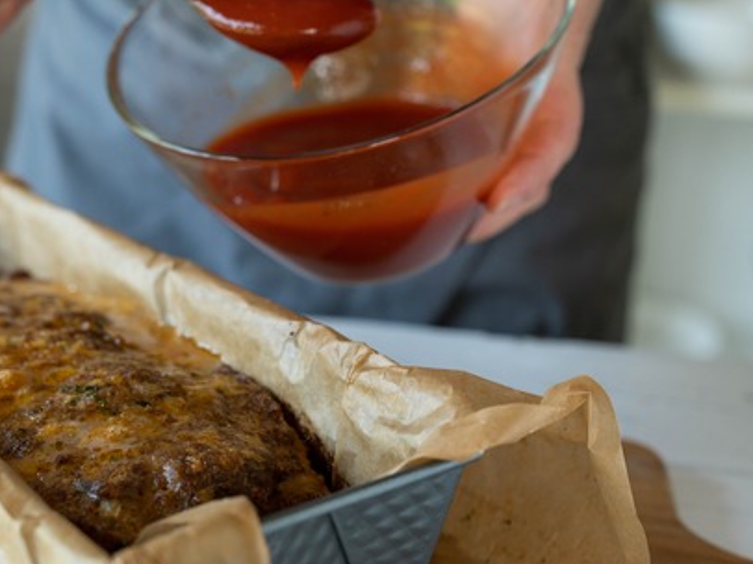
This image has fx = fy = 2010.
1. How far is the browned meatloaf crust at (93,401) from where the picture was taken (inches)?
25.1 inches
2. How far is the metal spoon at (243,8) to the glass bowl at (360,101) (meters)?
0.070 meters
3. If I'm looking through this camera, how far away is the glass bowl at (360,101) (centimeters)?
72.9 centimeters
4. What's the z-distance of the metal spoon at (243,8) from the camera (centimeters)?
68.0 centimeters
